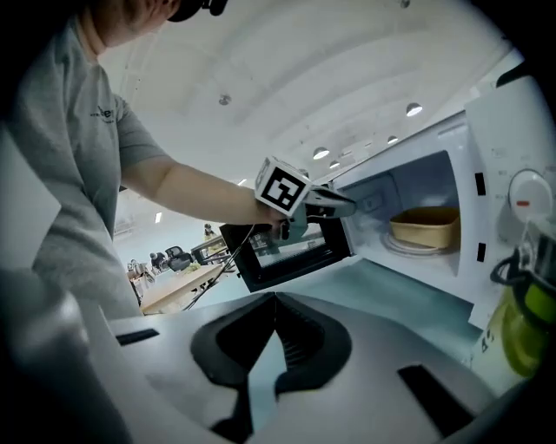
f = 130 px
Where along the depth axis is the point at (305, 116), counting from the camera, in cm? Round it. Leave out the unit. 308
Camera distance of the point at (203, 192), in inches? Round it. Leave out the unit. 8
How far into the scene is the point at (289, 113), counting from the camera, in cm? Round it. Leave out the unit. 286
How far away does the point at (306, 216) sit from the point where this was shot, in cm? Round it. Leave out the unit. 22
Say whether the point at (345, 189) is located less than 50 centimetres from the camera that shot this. yes
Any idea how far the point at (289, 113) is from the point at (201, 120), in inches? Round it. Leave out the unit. 88
